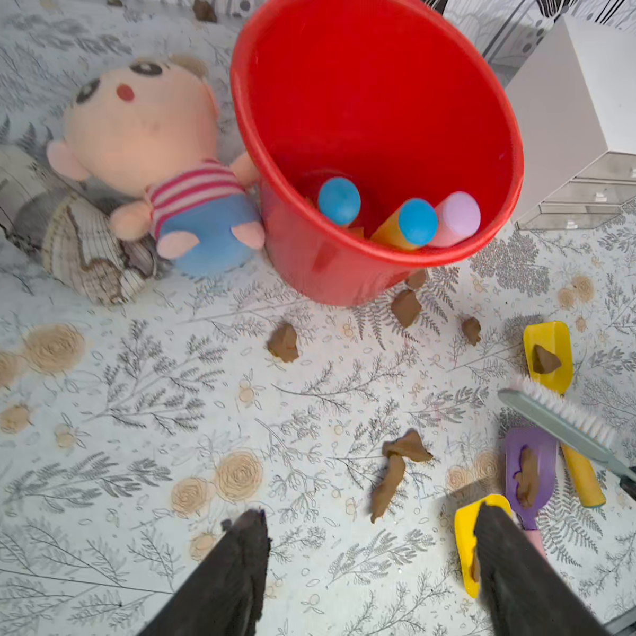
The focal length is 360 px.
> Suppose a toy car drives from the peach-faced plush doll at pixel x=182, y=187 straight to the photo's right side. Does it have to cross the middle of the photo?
yes
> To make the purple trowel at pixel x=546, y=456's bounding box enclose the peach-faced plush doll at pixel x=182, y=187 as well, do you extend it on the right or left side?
left
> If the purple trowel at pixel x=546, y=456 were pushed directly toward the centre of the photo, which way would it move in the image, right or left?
left
